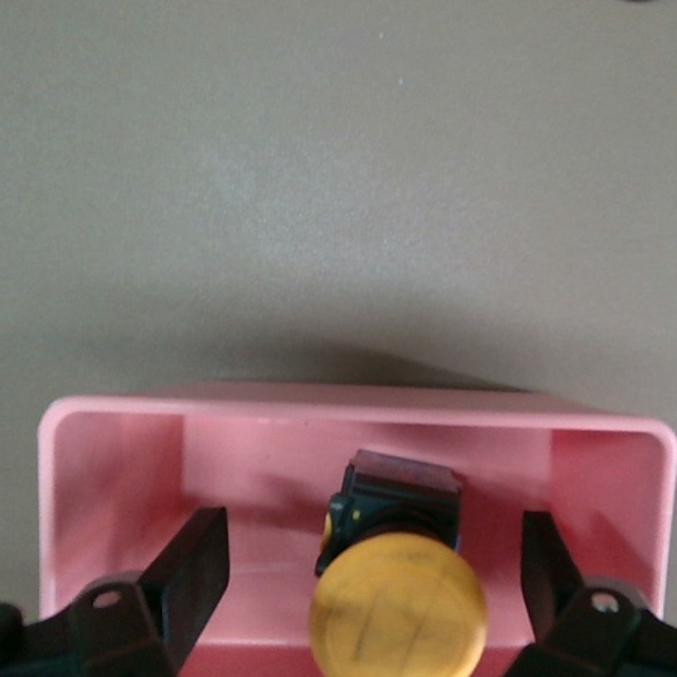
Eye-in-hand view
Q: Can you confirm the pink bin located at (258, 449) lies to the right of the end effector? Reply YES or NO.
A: NO
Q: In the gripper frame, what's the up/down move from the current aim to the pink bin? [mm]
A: 12 millimetres up
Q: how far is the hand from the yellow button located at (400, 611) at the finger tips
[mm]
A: 43 millimetres
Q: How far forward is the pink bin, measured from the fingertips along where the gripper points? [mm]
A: 35 millimetres
